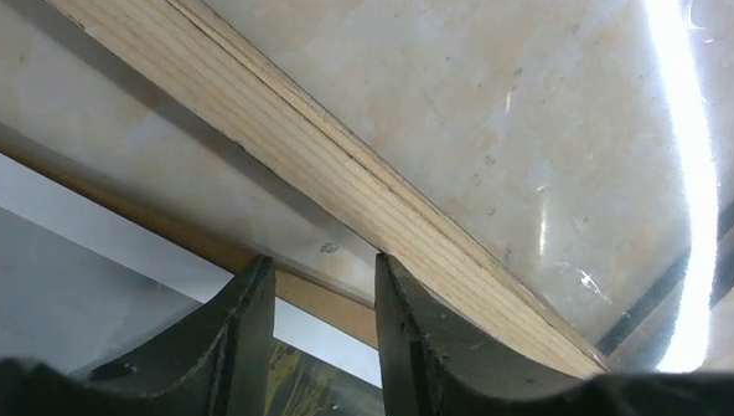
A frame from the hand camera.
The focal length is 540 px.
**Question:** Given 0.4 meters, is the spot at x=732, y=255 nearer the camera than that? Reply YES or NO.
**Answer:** YES

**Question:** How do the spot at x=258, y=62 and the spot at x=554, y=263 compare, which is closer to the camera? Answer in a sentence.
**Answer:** Weighing the spot at x=258, y=62 against the spot at x=554, y=263 for camera distance, the nearer is the spot at x=258, y=62.

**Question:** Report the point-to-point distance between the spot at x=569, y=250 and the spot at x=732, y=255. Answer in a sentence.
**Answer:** The spot at x=569, y=250 and the spot at x=732, y=255 sit about 0.097 meters from each other.

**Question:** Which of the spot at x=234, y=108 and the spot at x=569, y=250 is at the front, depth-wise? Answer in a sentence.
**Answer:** Of the spot at x=234, y=108 and the spot at x=569, y=250, the one in front from the camera's view is the spot at x=234, y=108.

